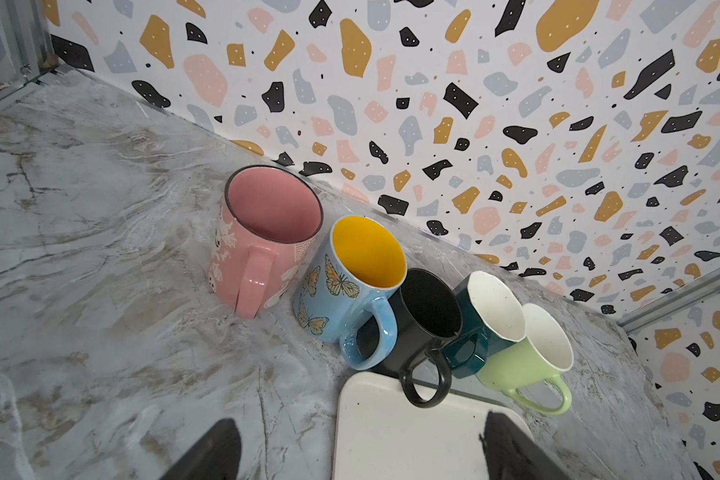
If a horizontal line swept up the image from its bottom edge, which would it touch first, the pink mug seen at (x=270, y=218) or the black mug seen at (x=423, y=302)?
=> the black mug
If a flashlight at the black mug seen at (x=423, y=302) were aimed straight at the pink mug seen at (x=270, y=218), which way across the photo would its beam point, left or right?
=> left
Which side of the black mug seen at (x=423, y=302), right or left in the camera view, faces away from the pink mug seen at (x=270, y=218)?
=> right
